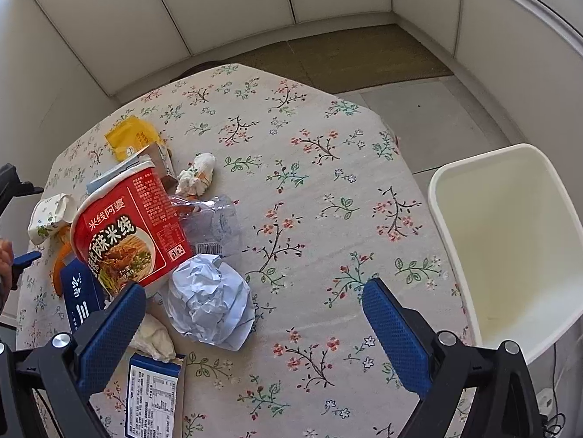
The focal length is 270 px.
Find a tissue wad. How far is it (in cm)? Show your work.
Location: (197, 176)
Edge pixels: (181, 171), (212, 179)
Apparent size = sqrt((212 - 181)^2 + (179 - 171)^2) = 32 px
True size: about 3.6 cm
Distance from the camera = focal length * true size / apparent size = 270 * 3.6 / 32 = 30.4 cm
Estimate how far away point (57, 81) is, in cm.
64.5
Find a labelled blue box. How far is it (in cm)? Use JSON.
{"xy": [155, 404], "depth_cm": 18.2}
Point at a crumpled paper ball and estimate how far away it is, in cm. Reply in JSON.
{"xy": [212, 304], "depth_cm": 16.4}
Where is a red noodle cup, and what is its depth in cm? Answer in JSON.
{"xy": [129, 235], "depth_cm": 19.2}
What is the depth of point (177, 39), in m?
0.792
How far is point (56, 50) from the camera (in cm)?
62.6
